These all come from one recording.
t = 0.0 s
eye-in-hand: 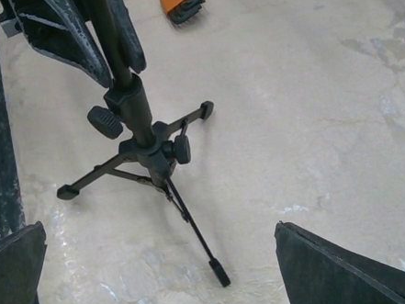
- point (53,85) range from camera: 17.6 inches.
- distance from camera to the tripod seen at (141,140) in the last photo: 10.6 inches.
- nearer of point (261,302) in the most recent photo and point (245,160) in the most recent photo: Point (261,302) in the most recent photo.
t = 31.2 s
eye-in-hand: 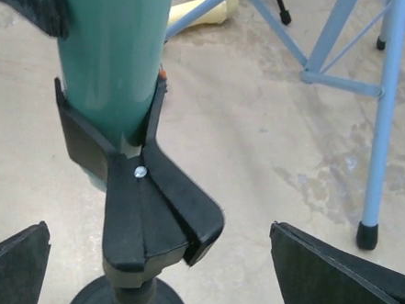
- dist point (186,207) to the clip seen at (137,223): 0.6 inches.
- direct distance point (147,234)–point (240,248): 11.3 inches.
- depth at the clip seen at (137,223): 4.8 inches.
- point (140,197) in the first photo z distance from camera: 14.6 inches.
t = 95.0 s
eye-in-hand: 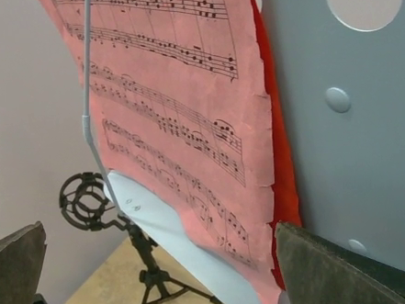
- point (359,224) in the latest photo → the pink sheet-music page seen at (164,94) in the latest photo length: 4.3 inches.
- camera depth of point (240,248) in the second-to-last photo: 15.6 inches.
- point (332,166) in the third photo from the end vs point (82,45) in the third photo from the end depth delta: 6.6 inches.
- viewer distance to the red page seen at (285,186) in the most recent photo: 6.1 inches.
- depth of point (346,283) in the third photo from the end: 3.7 inches.
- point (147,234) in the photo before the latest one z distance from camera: 4.8 inches.
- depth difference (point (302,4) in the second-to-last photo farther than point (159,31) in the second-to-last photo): 23.0 inches.
